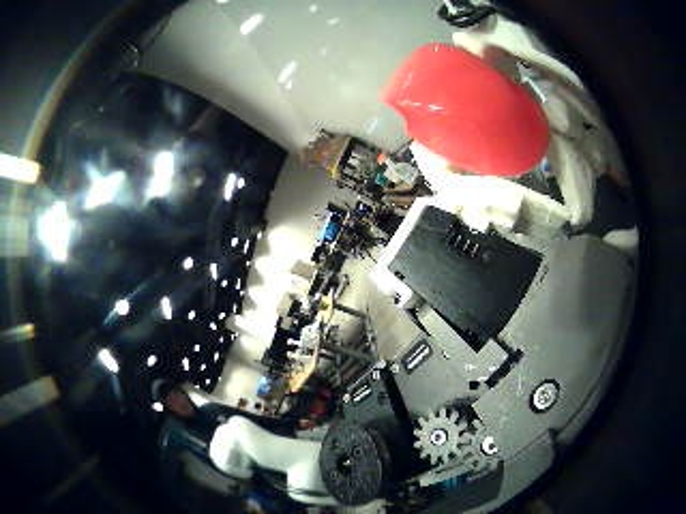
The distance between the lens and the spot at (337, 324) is 3.881 m.
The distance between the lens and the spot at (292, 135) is 2.753 m.
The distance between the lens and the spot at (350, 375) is 2.129 m.
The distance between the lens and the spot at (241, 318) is 6.937 m.
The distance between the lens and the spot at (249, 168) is 4.061 m.
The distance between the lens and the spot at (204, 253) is 3.728 m.
